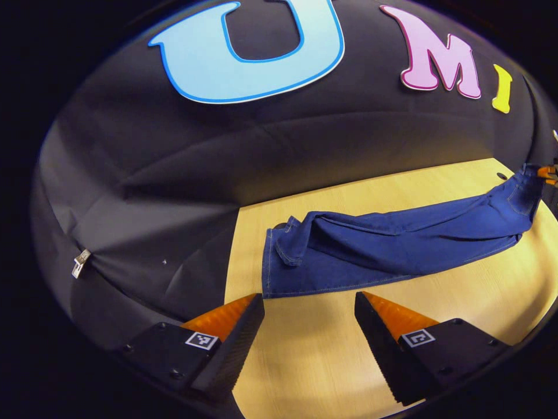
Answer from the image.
Q1. How far does the camera sit from the surface at [176, 211]?
A1. 479mm

Q2. What's the distance from my viewpoint to the surface at [254, 92]?
A2. 241mm

Q3. Depth reading at the surface at [265, 102]?
A3. 264mm

Q4. How far does the surface at [261, 108] lie from the point of view of this shot?
A4. 274mm

Q5. Give the depth of the surface at [400, 212] relative to the camera.
A5. 369mm

Q6. Estimate the camera's range to the surface at [321, 235].
A6. 352mm

Q7. From the camera, how far is the surface at [266, 241]?
A7. 443mm

